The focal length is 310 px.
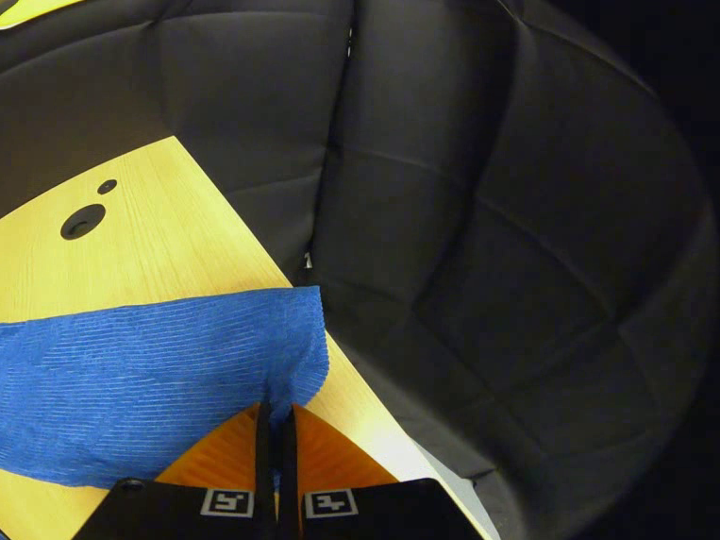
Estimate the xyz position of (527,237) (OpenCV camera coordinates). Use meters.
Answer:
(0.250, -0.055, 0.394)

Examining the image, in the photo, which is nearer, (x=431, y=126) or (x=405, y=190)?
(x=431, y=126)

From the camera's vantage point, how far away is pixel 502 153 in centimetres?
37.0

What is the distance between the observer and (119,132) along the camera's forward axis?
25.5cm

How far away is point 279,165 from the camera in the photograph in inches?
18.59

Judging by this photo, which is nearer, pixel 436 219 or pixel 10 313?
pixel 10 313

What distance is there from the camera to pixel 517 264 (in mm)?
419

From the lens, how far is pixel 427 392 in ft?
1.98

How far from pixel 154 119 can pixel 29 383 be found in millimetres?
370

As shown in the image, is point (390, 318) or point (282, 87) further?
point (390, 318)

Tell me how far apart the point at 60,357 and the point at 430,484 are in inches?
8.42

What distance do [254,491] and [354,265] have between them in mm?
554

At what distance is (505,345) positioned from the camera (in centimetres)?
45.9

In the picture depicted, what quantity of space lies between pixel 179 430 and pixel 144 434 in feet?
0.07

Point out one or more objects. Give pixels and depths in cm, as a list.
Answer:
- yellow tabletop (135,233): 19.5 cm

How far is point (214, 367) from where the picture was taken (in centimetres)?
14.0

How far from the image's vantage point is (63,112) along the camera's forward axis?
0.17 m

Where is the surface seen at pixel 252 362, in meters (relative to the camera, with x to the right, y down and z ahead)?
(-0.055, 0.056, 0.147)
